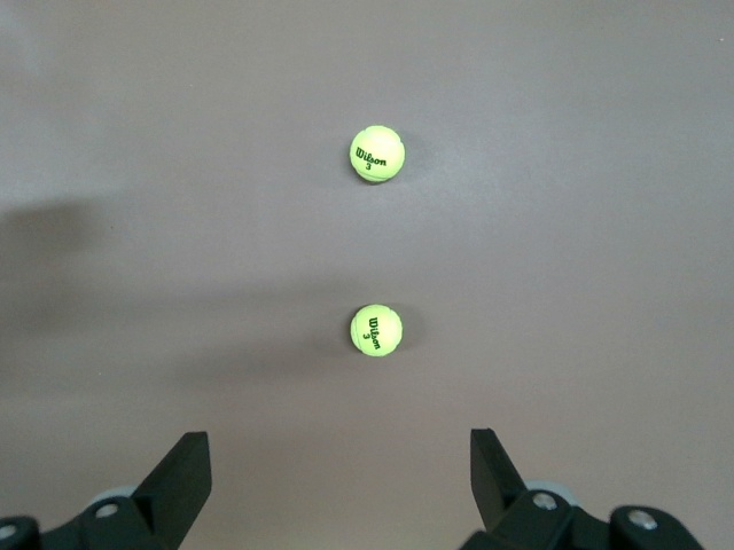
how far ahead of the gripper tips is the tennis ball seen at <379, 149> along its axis 401 mm
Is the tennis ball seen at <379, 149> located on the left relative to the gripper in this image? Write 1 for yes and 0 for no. 0
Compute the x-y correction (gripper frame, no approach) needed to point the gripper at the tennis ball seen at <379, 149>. right: 26 mm and up: 170 mm
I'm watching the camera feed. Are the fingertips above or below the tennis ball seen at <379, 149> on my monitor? below
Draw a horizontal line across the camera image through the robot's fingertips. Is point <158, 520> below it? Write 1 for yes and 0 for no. 1
